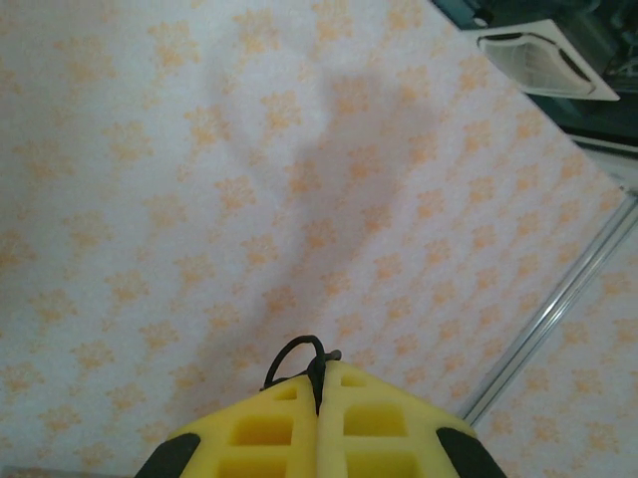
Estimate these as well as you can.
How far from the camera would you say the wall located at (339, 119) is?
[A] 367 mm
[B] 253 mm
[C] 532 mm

[C] 532 mm

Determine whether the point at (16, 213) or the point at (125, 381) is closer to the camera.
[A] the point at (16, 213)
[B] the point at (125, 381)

[A] the point at (16, 213)

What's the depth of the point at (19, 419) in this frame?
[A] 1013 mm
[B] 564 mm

[B] 564 mm

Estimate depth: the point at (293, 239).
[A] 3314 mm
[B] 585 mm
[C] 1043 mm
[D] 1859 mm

[B] 585 mm

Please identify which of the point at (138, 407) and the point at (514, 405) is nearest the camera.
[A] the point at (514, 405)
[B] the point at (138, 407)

[B] the point at (138, 407)

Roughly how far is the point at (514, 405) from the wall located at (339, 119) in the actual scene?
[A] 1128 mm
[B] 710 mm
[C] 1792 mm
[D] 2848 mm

[B] 710 mm

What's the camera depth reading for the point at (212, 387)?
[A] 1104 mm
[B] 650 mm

[B] 650 mm

